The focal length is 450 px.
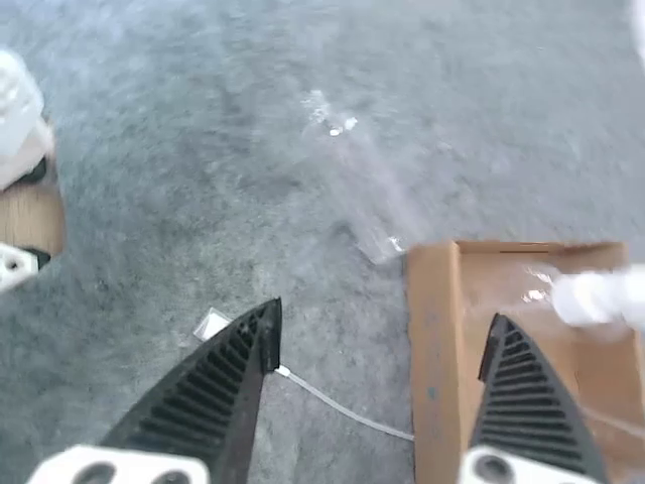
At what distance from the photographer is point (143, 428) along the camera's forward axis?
0.08 metres

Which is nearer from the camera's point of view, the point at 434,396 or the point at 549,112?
the point at 434,396

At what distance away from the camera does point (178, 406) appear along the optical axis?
0.299 ft

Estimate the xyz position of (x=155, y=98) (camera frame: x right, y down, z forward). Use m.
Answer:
(-0.108, -0.088, 0.279)

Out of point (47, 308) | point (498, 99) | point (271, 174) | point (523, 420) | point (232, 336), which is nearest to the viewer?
point (523, 420)

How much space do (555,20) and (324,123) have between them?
279 mm

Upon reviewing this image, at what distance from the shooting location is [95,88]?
26.7 centimetres

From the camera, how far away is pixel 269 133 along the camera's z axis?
0.30 metres

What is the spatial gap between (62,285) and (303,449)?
0.17m

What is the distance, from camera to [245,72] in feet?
1.00

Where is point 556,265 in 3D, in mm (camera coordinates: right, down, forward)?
(183, 19, 372)

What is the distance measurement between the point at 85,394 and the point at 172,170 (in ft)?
0.43

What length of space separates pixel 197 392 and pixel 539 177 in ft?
1.20

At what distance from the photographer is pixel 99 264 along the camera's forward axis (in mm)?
251

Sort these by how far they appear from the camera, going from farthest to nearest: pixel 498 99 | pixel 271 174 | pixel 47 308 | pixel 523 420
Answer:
pixel 498 99
pixel 271 174
pixel 47 308
pixel 523 420

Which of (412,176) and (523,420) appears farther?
(412,176)

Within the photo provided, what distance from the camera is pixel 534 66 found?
41.1 centimetres

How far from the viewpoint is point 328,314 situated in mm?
295

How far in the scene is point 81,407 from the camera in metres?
0.24

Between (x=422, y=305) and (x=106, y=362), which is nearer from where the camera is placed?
(x=106, y=362)

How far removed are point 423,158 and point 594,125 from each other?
199 millimetres

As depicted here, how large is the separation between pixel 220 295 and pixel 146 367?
55mm

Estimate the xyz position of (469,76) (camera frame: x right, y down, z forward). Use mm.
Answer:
(114, -138, 378)
